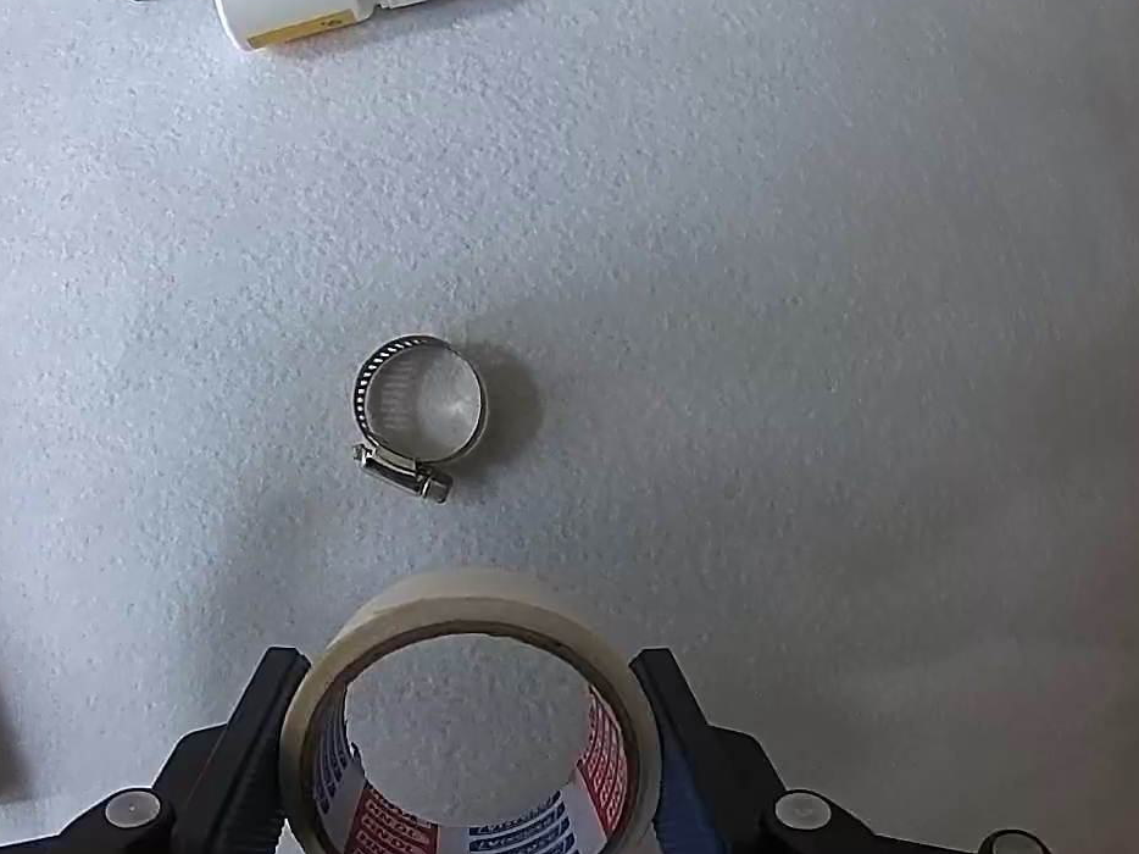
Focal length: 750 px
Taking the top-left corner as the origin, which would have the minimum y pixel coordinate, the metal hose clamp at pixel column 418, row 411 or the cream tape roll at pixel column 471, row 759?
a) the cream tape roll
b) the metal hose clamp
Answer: b
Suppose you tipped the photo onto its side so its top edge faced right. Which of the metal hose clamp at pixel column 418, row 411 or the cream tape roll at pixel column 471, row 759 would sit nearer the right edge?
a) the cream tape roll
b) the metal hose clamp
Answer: b
